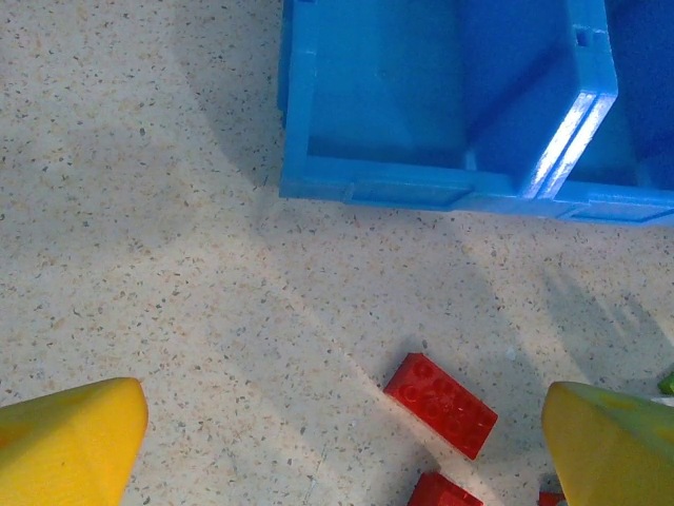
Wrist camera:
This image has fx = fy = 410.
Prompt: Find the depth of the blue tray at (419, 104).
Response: I'd say 31.0 cm.

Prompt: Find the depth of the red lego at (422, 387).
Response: I'd say 24.5 cm.

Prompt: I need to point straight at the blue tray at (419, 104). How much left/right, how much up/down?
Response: Correction is 5.7 cm right and 3.2 cm up.

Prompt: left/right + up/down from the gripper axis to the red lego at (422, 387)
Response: The gripper should go 4.8 cm right and 11.0 cm down.

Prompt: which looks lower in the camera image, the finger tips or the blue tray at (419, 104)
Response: In the camera image, the finger tips appear lower than the blue tray at (419, 104).

